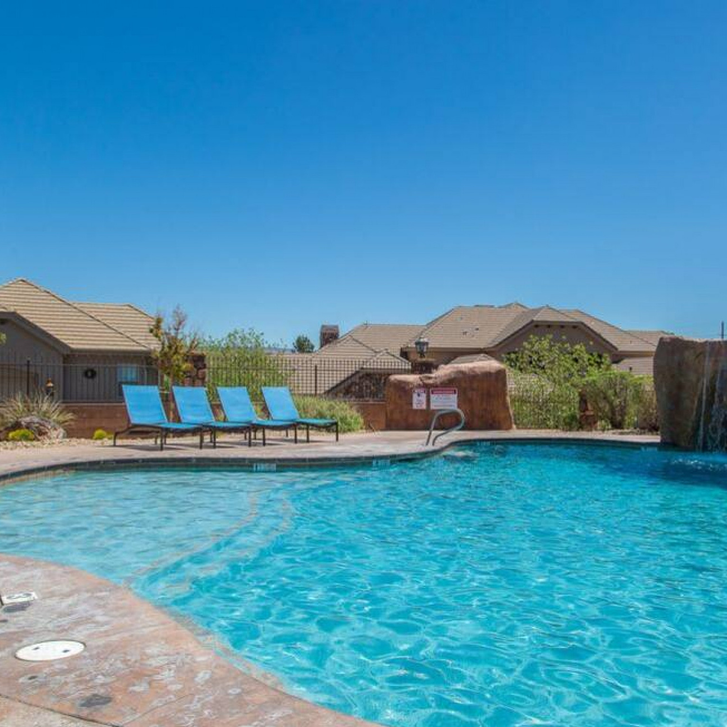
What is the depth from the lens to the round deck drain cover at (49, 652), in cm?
300.2
